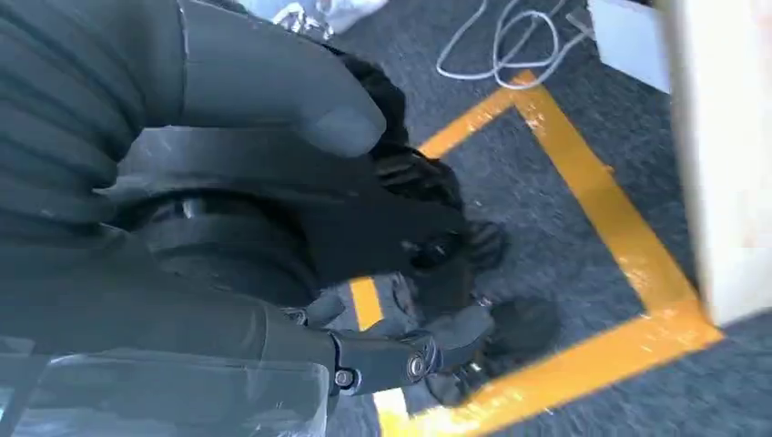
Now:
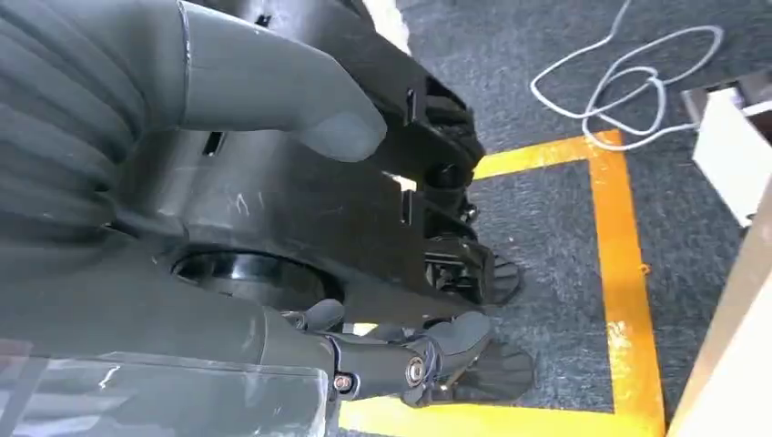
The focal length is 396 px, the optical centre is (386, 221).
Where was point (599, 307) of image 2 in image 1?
[585, 222]
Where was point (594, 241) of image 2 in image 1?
[553, 168]
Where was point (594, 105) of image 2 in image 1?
[498, 59]
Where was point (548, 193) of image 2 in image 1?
[493, 148]
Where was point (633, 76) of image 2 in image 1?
[519, 24]
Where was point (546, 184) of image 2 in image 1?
[488, 141]
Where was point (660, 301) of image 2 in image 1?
[637, 191]
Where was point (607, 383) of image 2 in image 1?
[628, 288]
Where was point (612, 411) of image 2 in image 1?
[645, 311]
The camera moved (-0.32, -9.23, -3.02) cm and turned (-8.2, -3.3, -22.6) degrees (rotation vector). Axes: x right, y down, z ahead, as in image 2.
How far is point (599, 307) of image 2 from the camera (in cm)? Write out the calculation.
Same point in image 1: (585, 222)
Lens distortion: small
Without the rotation = (585, 222) rotated by (8.2, 3.3, 22.6) degrees = (608, 249)
Disparity in y = 249 − 307 = -58 px
Pixels from centre = 249 − 221 = 28 px
Depth = (focal length × move down − pixels from centre × move ahead) / disparity = (396 × (-9.23) − 28 × (-3.02)) / (-58) = (-3655.08 − (-84.56)) / (-58) = -3570.52 / (-58) = 61.6 cm
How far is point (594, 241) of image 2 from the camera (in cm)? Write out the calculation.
Same point in image 1: (553, 168)
Lens distortion: small
Without the rotation = (553, 168) rotated by (8.2, 3.3, 22.6) degrees = (603, 185)
Disparity in y = 185 − 241 = -56 px
Pixels from centre = 185 − 221 = -36 px
Depth = (focal length × move down − pixels from centre × move ahead) / disparity = (396 × (-9.23) − (-36) × (-3.02)) / (-56) = (-3655.08 − 108.72) / (-56) = -3763.8 / (-56) = 67.2 cm
